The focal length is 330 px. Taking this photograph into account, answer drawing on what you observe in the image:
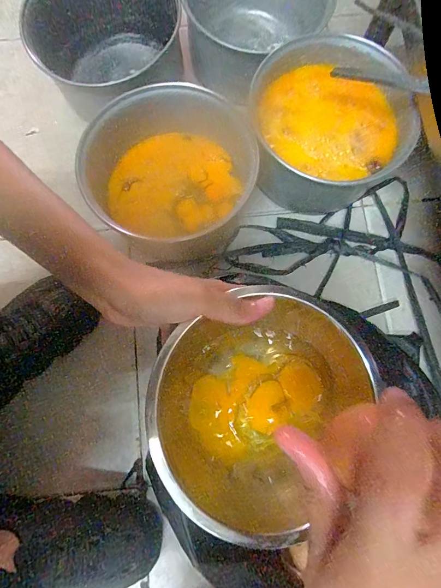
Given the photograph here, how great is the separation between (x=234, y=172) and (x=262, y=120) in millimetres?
85

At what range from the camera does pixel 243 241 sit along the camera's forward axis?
21.30 inches

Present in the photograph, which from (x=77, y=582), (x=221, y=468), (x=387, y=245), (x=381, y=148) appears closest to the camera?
(x=221, y=468)

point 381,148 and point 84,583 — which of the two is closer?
point 84,583

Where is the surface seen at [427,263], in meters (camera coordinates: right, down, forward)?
(0.332, -0.050, 0.534)

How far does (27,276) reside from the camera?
54.3cm

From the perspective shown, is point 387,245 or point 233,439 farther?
point 387,245

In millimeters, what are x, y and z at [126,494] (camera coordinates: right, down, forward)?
(-134, 285, 471)

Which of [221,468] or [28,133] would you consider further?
[28,133]

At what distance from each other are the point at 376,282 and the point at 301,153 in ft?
0.782

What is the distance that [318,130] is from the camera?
0.490m

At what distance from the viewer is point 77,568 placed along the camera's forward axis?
40.5 centimetres

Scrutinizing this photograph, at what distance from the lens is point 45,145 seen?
1.929 feet

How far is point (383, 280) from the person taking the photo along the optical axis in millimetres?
539

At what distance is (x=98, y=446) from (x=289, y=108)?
57.3cm

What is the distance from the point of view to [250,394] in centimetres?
30.5

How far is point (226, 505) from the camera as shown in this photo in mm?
271

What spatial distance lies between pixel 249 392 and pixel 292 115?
0.410m

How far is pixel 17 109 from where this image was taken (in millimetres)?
596

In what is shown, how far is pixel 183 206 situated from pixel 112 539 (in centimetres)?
47.6

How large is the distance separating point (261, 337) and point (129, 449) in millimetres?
318

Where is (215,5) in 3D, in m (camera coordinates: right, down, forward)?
(-0.009, -0.506, 0.582)

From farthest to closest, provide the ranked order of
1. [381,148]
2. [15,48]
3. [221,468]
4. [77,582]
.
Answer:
[15,48], [381,148], [77,582], [221,468]
